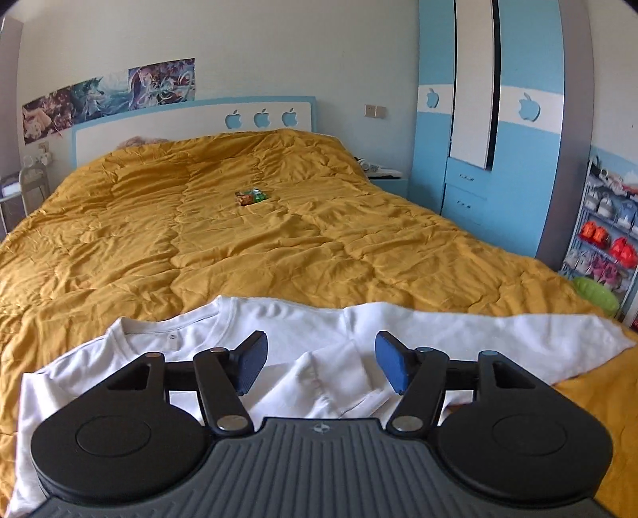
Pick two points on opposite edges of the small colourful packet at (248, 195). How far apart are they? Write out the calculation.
Real span ≈ 9.0 cm
Edge pixels: (237, 199), (263, 192)
Span in pixels = √((263 − 237)² + (199 − 192)²) = 27 px
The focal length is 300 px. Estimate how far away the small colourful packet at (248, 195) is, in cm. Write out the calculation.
Distance from the camera = focal length × real span ÷ span in pixels = 300 × 9.0 ÷ 27 = 100.0 cm
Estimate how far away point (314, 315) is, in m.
0.391
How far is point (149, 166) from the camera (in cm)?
110.9
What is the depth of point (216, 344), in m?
0.339
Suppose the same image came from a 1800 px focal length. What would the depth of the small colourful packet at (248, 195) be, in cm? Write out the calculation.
Distance from the camera = focal length × real span ÷ span in pixels = 1800 × 9.0 ÷ 27 = 600.0 cm
